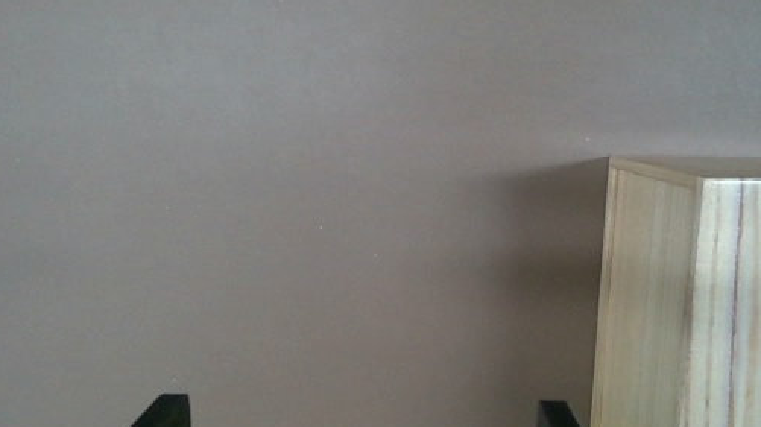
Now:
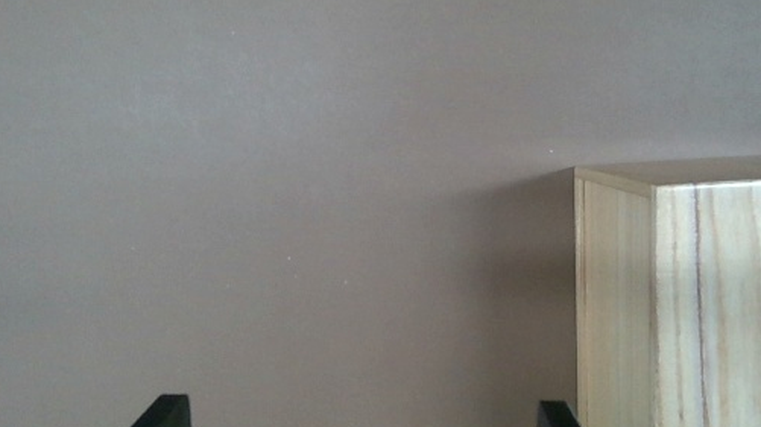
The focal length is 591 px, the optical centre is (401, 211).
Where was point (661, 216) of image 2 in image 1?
[706, 208]
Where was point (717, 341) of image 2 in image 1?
[749, 333]
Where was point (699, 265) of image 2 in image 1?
[738, 258]
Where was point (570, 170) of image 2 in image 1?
[605, 160]
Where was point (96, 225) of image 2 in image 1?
[132, 182]
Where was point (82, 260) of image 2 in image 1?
[117, 216]
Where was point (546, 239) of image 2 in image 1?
[575, 225]
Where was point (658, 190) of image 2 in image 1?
[705, 182]
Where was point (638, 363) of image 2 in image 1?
[667, 351]
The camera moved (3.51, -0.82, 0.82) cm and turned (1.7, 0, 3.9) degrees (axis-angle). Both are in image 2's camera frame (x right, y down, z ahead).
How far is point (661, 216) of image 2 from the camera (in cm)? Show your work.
Match in image 1: (706, 208)
Lens distortion: small
Without the rotation = (706, 208) rotated by (-1.7, 0, -3.9) degrees = (706, 205)
Parallax in x = 706 - 661 = 45 px
Pixels from centre = 706 - 401 = 305 px
Depth = (focal length * move right - pixels from centre * move ahead) / parallax = (591 * 3.51 - 305 * 0.82) / 45 = (2074.41 - 250.1) / 45 = 1824.31 / 45 = 40.5 cm
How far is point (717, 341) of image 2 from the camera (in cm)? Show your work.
Match in image 1: (749, 333)
Lens distortion: small
Without the rotation = (749, 333) rotated by (-1.7, 0, -3.9) degrees = (759, 327)
Parallax in x = 759 - 717 = 42 px
Pixels from centre = 759 - 401 = 358 px
Depth = (focal length * move right - pixels from centre * move ahead) / parallax = (591 * 3.51 - 358 * 0.82) / 42 = (2074.41 - 293.56) / 42 = 1780.85 / 42 = 42.4 cm
